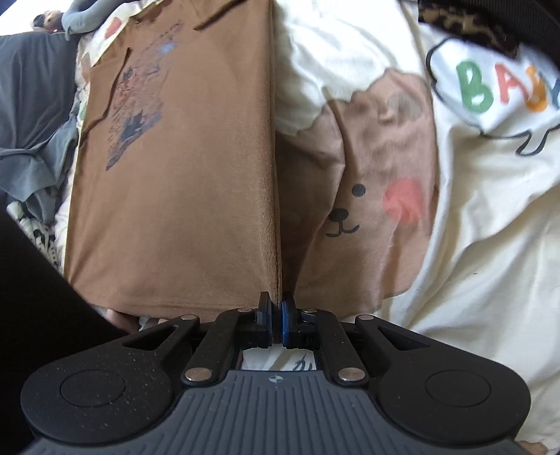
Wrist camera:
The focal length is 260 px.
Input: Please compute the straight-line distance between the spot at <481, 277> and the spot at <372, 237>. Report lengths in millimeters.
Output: 91 mm
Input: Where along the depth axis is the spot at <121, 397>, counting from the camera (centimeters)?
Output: 4.0 cm
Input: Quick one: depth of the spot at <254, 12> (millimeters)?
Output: 231 mm
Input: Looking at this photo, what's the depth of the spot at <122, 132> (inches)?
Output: 12.8 in
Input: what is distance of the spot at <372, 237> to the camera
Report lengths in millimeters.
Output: 192 mm
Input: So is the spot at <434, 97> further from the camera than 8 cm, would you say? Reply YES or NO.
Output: YES
